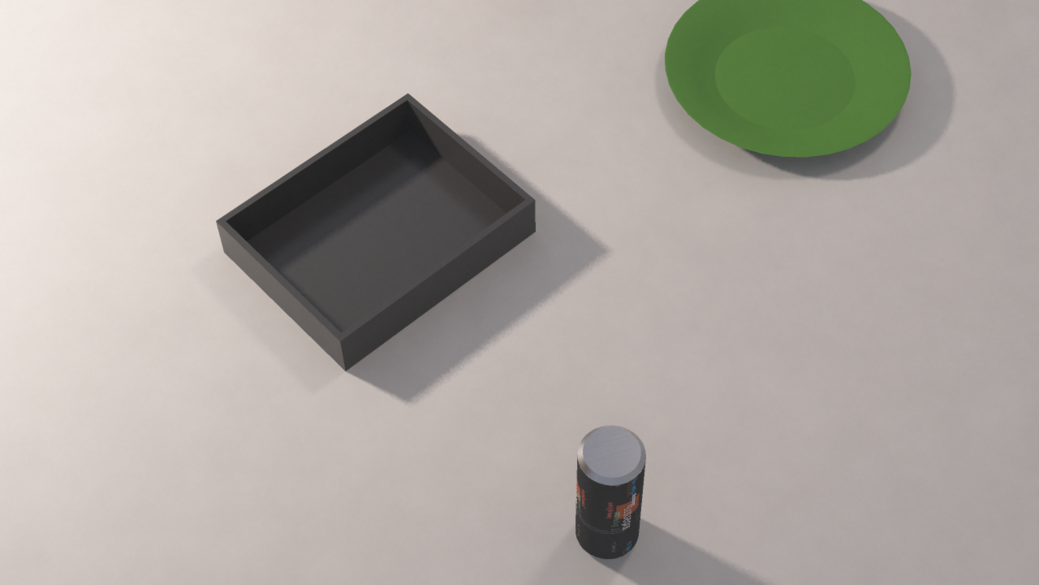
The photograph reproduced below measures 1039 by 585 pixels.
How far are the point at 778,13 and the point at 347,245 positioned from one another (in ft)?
1.711

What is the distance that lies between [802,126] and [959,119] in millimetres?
158

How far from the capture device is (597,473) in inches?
50.18

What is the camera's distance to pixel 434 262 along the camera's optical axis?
1558 millimetres

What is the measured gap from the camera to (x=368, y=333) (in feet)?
4.850

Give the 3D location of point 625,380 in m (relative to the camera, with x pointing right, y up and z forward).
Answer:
(0.094, -0.078, 1.482)

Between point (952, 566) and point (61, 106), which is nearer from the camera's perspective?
point (952, 566)

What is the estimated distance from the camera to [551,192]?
5.277 feet

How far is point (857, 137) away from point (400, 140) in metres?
0.446

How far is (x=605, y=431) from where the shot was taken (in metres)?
1.296

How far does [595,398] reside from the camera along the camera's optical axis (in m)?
1.472

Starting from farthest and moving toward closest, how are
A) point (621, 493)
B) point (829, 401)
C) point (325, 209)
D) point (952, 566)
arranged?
point (325, 209) > point (829, 401) > point (952, 566) > point (621, 493)

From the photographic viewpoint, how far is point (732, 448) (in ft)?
4.723

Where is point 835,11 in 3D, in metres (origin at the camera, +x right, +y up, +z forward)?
(0.327, 0.290, 1.724)

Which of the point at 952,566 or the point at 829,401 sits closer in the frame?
the point at 952,566

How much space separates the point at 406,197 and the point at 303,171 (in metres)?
0.102

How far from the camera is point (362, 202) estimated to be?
5.252 feet
